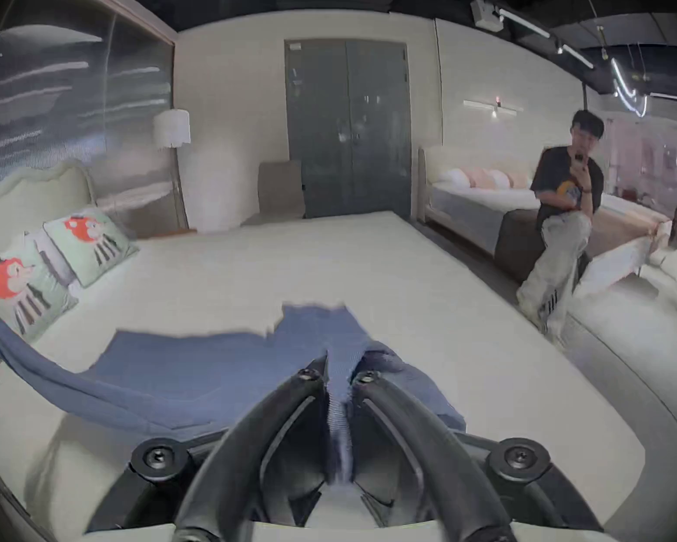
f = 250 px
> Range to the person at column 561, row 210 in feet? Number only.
3.2
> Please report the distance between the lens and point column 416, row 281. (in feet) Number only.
2.2
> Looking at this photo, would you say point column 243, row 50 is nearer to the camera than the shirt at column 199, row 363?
No
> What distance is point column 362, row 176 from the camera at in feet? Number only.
9.0
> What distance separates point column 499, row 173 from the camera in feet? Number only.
7.9
